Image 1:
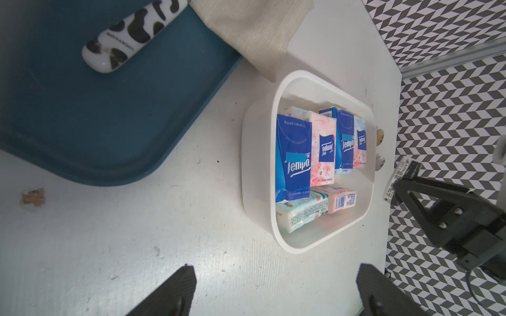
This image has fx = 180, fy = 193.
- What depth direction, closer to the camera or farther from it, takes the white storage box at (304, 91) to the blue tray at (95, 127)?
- Closer
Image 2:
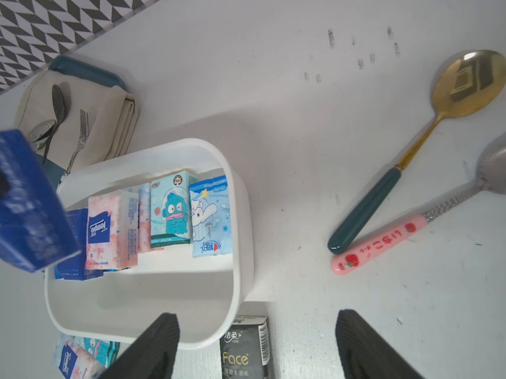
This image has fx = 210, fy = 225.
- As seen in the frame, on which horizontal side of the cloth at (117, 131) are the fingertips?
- Right
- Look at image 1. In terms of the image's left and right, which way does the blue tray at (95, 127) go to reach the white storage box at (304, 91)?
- Right
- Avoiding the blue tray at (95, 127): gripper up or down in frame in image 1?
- Down
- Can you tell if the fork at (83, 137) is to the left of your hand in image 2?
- Yep
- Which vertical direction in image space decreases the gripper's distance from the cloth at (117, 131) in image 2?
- Up
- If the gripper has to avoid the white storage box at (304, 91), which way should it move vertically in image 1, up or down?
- Down
